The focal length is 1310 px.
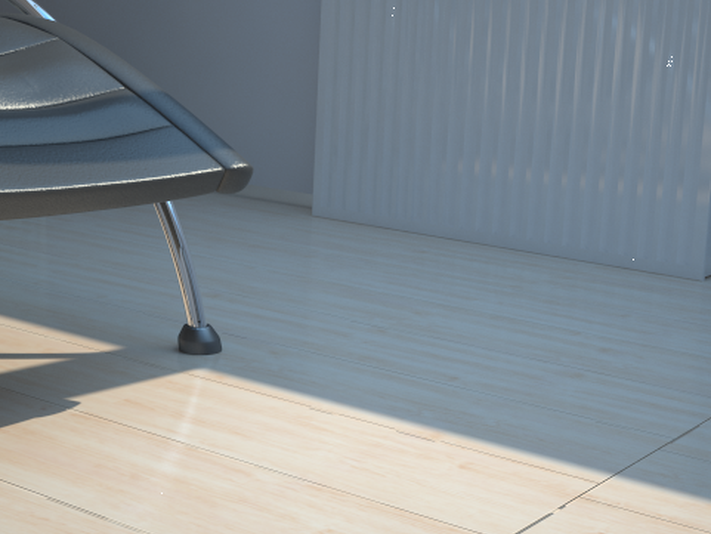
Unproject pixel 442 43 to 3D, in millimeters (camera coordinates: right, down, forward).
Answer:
(232, -593, 3465)

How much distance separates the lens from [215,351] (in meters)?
2.26

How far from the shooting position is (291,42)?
392 centimetres

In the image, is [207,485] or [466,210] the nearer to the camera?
[207,485]

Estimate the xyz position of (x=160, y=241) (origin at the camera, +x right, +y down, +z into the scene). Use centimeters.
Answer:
(-48, -6, 328)

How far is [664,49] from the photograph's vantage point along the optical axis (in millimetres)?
3093

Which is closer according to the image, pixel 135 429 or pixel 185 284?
pixel 135 429

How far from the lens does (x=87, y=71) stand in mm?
2142

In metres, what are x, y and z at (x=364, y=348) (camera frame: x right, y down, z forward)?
(0.02, 0.14, 2.35)

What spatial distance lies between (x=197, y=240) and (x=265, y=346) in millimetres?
1052

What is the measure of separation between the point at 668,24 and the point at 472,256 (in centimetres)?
74

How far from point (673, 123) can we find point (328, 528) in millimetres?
1878

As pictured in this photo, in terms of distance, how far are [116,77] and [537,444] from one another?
91 centimetres

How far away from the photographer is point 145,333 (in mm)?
2380

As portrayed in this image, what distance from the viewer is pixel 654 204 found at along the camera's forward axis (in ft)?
10.4

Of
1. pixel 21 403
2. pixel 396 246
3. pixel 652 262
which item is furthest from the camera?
pixel 396 246

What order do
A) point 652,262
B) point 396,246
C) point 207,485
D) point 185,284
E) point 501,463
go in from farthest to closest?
point 396,246
point 652,262
point 185,284
point 501,463
point 207,485

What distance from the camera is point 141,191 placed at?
1.89 metres

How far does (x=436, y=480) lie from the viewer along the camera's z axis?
170 cm

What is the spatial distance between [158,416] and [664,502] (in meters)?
0.73

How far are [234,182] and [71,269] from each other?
97 centimetres

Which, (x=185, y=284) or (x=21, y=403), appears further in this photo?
(x=185, y=284)

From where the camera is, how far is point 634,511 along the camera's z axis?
162 cm
